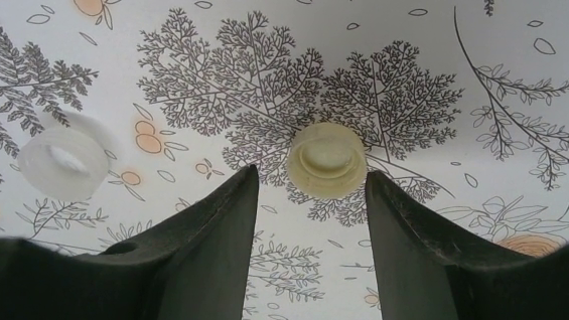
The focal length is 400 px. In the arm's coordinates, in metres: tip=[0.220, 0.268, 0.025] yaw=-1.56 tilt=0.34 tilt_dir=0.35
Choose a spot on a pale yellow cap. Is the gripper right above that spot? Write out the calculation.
Pale yellow cap: at (326, 157)
Spot straight below the gripper: (313, 162)
Gap right in the picture ≈ 0.006 m
Gap up in the picture ≈ 0.002 m
Picture right, in the arm's axes = (cos(yaw), sin(yaw)) = (cos(-1.56), sin(-1.56)) = (0.011, -1.000)
Picture up, in the arm's axes = (-sin(yaw), cos(yaw)) = (1.000, 0.011)
Move = gap right × picture right + gap up × picture up = 0.006 × (0.011, -1.000) + 0.002 × (1.000, 0.011) = (0.002, -0.006) m
Target = tip + move = (0.220, 0.268) + (0.002, -0.006) = (0.222, 0.262) m
Distance to move = √(0.002² + (-0.006)²) = 0.006 m
Lined up (within 0.02 m)? 0.006 < 0.02, so yes
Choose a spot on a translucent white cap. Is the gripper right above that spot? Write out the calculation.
Translucent white cap: at (63, 162)
Spot straight below the gripper: (313, 162)
Gap right in the picture ≈ -0.108 m
Gap up in the picture ≈ -0.008 m
Picture right, in the arm's axes = (cos(yaw), sin(yaw)) = (cos(-1.56), sin(-1.56)) = (0.011, -1.000)
Picture up, in the arm's axes = (-sin(yaw), cos(yaw)) = (1.000, 0.011)
Move = gap right × picture right + gap up × picture up = -0.108 × (0.011, -1.000) + (-0.008) × (1.000, 0.011) = (-0.009, 0.108) m
Target = tip + move = (0.220, 0.268) + (-0.009, 0.108) = (0.211, 0.376) m
Distance to move = √((-0.009)² + 0.108²) = 0.108 m
Lined up (within 0.02 m)? 0.108 ≥ 0.02, so no
